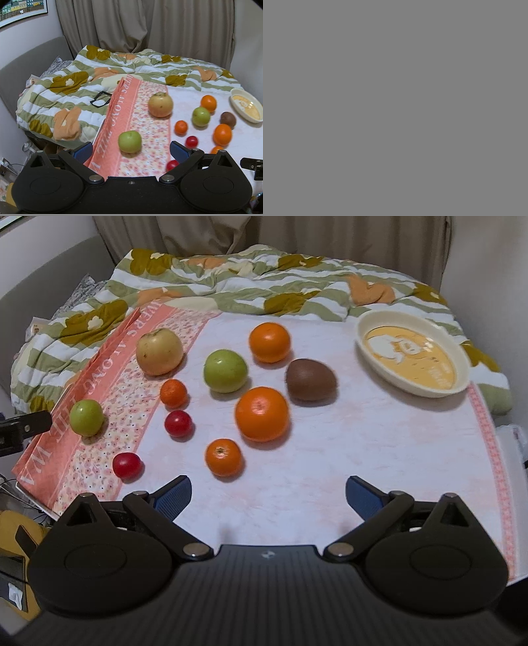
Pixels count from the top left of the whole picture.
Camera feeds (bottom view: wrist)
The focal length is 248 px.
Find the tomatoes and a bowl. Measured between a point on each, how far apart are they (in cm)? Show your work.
Tomatoes: pixel (178, 424), depth: about 26.0 cm
Bowl: pixel (462, 382), depth: about 27.1 cm
Gap in the image plane: about 38.5 cm
Depth gap = 27.1 - 26.0 = 1.1 cm
Distance = sqrt(gap in the image plane^2 + depth gap^2) = sqrt(38.5^2 + 1.1^2) = 38.5 cm
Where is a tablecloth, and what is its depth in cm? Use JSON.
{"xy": [330, 454], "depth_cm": 25.1}
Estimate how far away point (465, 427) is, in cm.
25.5
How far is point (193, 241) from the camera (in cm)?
111.1
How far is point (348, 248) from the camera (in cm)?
111.2
